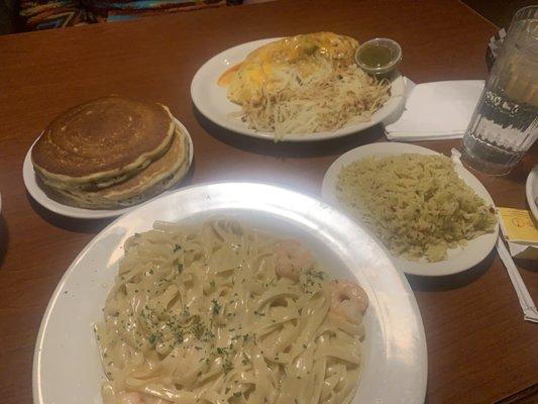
> How far back from the lens is the cooked shrimp at (348, 301), in centimeters?
57.1
> Can you estimate how long the golden brown pancake at (102, 142) is, in centimeters?
15.0
> I'm curious how long the white plate at (225, 107) is. [centimeters]
25.6
> What gripper opening do I need for the cooked shrimp at (348, 301), in centimeters?
3.4
